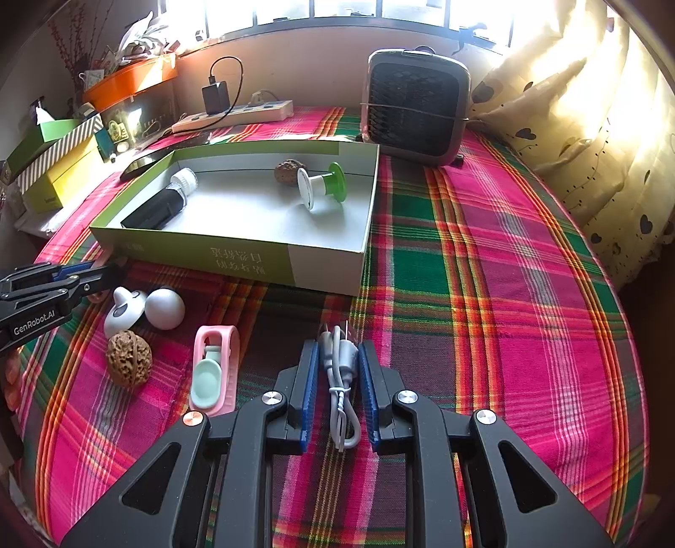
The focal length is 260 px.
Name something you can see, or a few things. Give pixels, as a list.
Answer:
- bundled grey cable [340, 371]

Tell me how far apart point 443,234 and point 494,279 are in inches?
2.08

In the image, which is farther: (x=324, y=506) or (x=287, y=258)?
(x=287, y=258)

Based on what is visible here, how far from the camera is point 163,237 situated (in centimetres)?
13.9

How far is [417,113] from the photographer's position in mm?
217

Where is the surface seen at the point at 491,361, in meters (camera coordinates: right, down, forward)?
(0.087, 0.044, 0.122)

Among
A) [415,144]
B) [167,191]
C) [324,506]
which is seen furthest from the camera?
[415,144]

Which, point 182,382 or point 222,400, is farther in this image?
point 182,382

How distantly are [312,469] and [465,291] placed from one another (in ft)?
0.445

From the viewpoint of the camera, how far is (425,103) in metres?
0.207

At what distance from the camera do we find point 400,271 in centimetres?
16.3

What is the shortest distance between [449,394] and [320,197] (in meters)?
0.167

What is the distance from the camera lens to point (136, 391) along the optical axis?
10.7 cm

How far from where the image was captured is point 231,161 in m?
0.244

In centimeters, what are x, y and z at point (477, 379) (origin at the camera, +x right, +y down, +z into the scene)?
(7.6, 5.2, 11.7)

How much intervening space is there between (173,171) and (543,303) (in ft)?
1.286

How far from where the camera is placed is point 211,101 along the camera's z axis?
37.3 cm

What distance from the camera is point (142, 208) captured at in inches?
6.75
